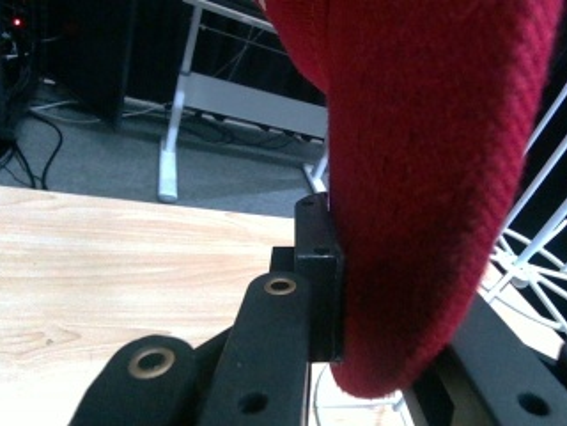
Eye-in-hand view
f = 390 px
The red fabric seen at 422,178 is at a depth of 0.06 m.
The spot at 45,55 lies at roughly 1.70 m from the camera.
The spot at 229,157 sits 1.87 m from the camera.
By my estimate, the spot at 195,272 is 0.42 m from the camera.
From where the picture was taken, the spot at 215,93 is about 1.63 m away.
The real-world distance between the spot at 195,272 and the red fabric seen at 422,178 is approximately 0.39 m.
